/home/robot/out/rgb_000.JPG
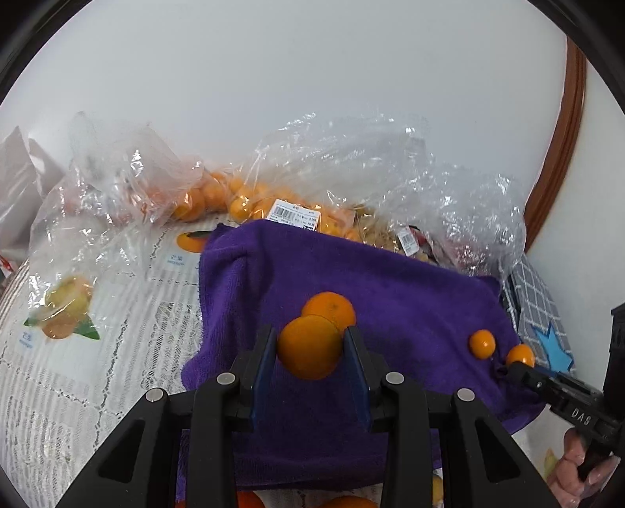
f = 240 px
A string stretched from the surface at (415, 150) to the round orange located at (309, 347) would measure 37.0 centimeters.
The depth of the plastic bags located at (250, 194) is 28.1 centimeters.
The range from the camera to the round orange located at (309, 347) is 10.6 centimeters.
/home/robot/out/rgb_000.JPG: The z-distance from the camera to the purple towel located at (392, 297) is 25.1 centimeters.
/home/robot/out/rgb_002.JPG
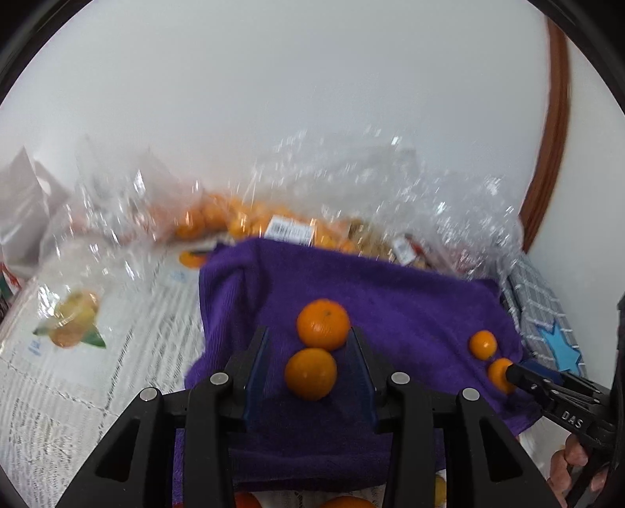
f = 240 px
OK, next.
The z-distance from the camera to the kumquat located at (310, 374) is 13.4 centimeters.
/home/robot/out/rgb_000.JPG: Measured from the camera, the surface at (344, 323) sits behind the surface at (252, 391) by 9.7 centimeters.
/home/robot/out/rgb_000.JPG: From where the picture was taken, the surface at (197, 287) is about 18.9 centimeters away.
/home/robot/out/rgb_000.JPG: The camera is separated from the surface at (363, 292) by 24.4 centimeters.
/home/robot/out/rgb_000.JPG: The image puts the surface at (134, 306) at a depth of 15.0 centimeters.
